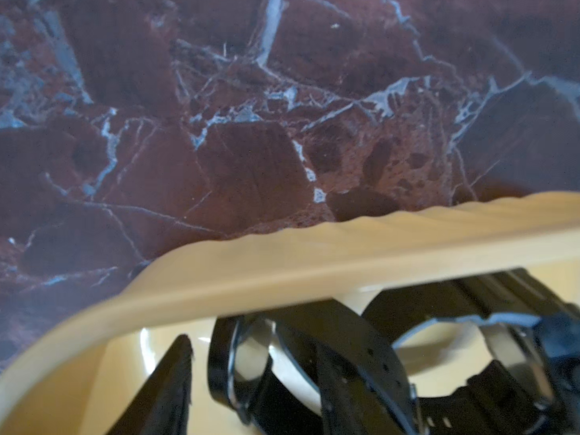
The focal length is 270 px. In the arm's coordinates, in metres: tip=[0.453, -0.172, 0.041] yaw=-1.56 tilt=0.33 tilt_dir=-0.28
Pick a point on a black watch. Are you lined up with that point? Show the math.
Black watch: pixel (232, 366)
Spot straight below the gripper: (257, 350)
Gap right in the picture ~ -0.009 m
Gap up in the picture ~ 0.003 m
Picture right, in the arm's axes = (cos(yaw), sin(yaw)) = (cos(-1.56), sin(-1.56)) = (0.011, -1.000)
Picture up, in the arm's axes = (-sin(yaw), cos(yaw)) = (1.000, 0.011)
Move = gap right * picture right + gap up * picture up = -0.009 * (0.011, -1.000) + 0.003 * (1.000, 0.011) = (0.003, 0.009) m
Goal = tip + move = (0.453, -0.172) + (0.003, 0.009) = (0.456, -0.163) m
Distance to move = sqrt(0.003**2 + 0.009**2) = 0.009 m
Lined up (within 0.02 m)? 0.009 < 0.02, so yes
